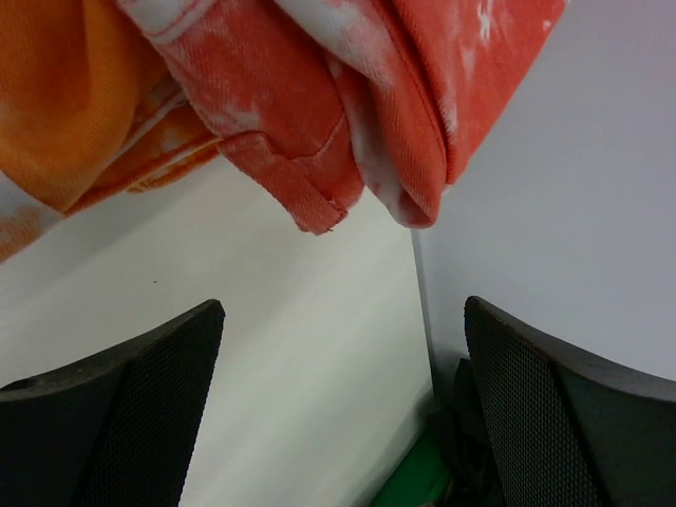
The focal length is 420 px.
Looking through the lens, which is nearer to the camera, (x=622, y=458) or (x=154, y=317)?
(x=622, y=458)

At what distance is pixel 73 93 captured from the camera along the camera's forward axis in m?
0.096

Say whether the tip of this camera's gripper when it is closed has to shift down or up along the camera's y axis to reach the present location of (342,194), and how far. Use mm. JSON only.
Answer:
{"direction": "up", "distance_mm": 35}

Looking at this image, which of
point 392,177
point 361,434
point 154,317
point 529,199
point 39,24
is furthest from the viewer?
point 361,434

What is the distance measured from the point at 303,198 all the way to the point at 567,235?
27.7cm

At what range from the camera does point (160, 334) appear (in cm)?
10.6

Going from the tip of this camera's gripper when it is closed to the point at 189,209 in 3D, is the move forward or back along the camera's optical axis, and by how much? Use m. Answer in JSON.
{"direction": "forward", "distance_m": 0.049}

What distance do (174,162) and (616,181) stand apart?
27.2 centimetres

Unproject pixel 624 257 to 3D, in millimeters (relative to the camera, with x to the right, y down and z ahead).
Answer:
(205, 1, 299)

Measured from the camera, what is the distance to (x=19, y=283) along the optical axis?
5.97 inches

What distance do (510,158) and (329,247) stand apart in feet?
0.497

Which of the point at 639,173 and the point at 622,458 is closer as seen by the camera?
the point at 622,458

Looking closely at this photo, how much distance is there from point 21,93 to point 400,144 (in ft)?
0.291

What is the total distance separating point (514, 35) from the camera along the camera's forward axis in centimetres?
13.6

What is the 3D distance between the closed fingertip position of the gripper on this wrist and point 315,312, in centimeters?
14.8

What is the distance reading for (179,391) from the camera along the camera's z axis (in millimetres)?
110

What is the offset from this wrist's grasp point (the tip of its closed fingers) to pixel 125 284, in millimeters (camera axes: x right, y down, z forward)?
(-96, -5, 33)

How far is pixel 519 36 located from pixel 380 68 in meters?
0.071

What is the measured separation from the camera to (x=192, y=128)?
13.9 cm

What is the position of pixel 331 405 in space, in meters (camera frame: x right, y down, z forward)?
(-0.011, 0.125, 0.344)

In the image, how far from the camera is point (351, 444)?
38.9 cm

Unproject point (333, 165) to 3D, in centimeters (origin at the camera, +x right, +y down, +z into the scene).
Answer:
(-0.3, -2.3, 10.7)

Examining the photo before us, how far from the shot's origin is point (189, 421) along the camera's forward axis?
0.117 meters

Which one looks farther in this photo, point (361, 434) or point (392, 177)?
point (361, 434)

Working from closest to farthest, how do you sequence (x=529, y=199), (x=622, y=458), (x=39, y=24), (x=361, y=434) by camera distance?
(x=622, y=458), (x=39, y=24), (x=529, y=199), (x=361, y=434)

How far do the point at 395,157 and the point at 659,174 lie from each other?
0.750 feet

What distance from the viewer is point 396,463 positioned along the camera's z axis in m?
0.491
